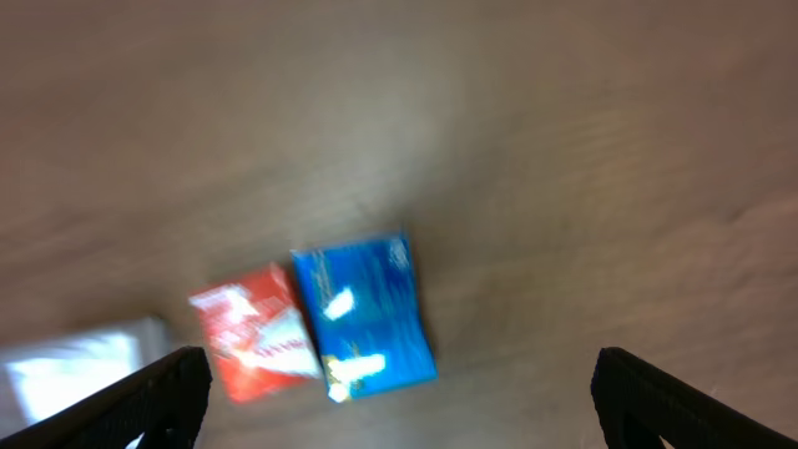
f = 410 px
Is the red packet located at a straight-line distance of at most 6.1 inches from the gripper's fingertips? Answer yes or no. No
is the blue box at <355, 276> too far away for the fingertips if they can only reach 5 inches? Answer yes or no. Yes
